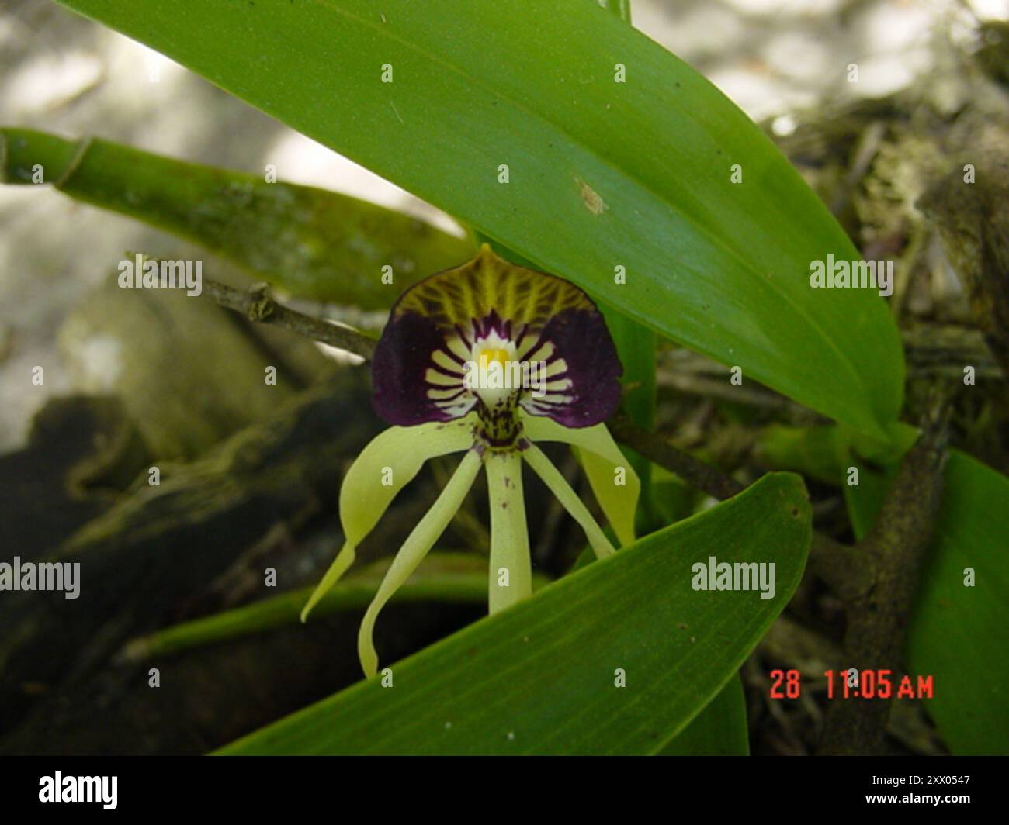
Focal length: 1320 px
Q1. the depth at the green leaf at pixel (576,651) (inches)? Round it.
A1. 7 inches

